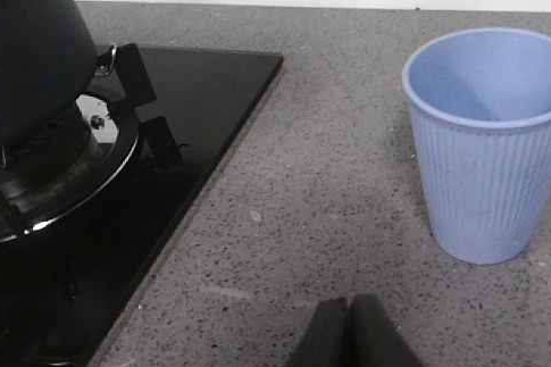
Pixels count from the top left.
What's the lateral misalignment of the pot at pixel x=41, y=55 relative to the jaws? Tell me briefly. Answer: Probably 17.1 centimeters left.
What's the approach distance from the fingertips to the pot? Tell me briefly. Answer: 22.4 centimeters ahead.
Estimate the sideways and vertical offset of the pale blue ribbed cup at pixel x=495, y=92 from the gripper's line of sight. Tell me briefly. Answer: Just 7.7 centimeters right and 1.6 centimeters up.
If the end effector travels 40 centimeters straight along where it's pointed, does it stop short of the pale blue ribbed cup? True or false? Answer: False.
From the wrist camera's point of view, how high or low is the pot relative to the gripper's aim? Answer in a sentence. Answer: That's 3.0 centimeters up, gripper frame.
